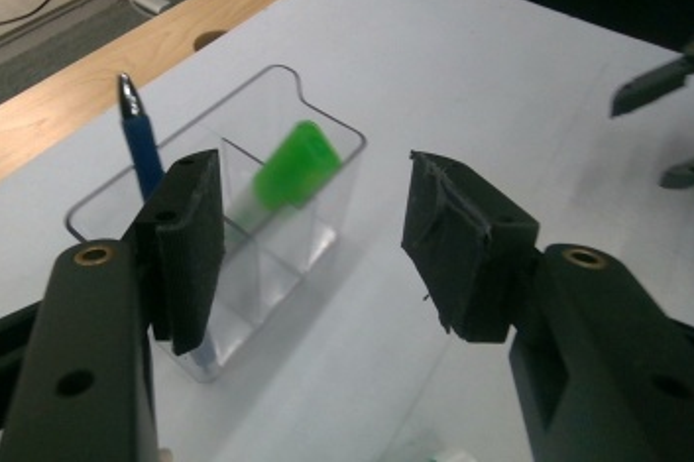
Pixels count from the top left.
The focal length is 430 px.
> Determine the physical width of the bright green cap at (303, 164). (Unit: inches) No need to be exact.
1 inch
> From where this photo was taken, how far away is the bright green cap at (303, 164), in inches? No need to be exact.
7 inches
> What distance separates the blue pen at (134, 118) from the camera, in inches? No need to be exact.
6 inches
